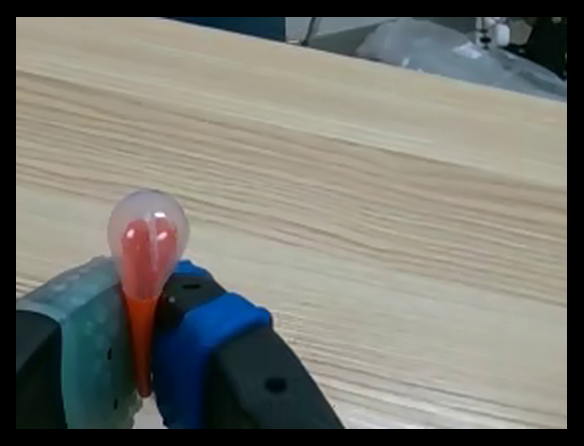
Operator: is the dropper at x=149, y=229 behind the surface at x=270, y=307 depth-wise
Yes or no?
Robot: no
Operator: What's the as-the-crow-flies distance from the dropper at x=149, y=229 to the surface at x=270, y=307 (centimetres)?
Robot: Measured in 3D, the distance from the dropper at x=149, y=229 to the surface at x=270, y=307 is 19.8 cm.
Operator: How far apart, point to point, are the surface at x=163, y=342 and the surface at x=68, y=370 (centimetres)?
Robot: Between the surface at x=163, y=342 and the surface at x=68, y=370, the distance is 1.6 cm.
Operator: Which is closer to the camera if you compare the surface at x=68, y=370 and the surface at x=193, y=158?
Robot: Between the surface at x=68, y=370 and the surface at x=193, y=158, the one more in the foreground is the surface at x=68, y=370.
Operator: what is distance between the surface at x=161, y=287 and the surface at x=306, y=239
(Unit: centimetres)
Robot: The real-world distance between the surface at x=161, y=287 and the surface at x=306, y=239 is approximately 22.4 cm.
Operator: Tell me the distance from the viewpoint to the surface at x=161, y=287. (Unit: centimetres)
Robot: The distance between the lens and the surface at x=161, y=287 is 11.5 cm.
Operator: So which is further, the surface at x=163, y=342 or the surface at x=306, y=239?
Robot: Comparing the surface at x=163, y=342 with the surface at x=306, y=239, the object at greater depth is the surface at x=306, y=239.
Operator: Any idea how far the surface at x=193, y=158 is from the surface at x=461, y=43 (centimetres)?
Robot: distance from the surface at x=193, y=158 to the surface at x=461, y=43 is roughly 129.4 cm
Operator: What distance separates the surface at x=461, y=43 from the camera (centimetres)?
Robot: In camera coordinates, the surface at x=461, y=43 has a depth of 156.0 cm.
